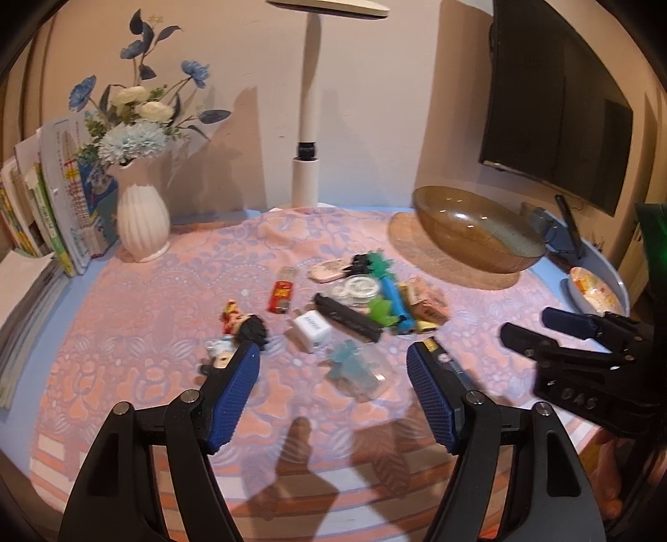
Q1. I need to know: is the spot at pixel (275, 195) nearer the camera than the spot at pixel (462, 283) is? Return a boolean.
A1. False

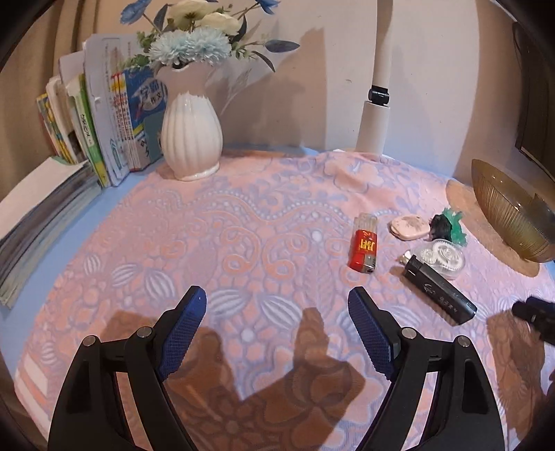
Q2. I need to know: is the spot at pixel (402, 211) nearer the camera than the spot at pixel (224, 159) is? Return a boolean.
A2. True

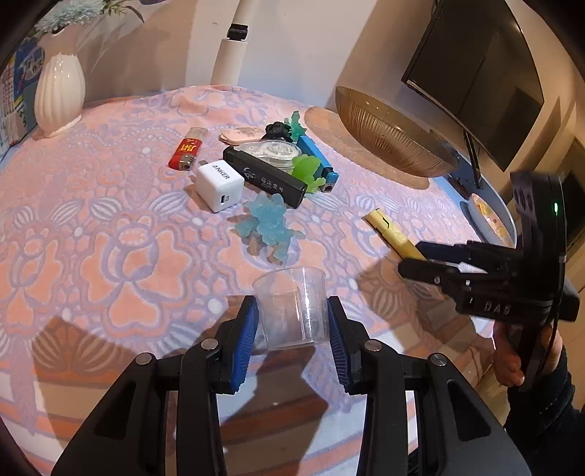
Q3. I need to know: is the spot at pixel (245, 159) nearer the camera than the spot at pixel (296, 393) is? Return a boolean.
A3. False

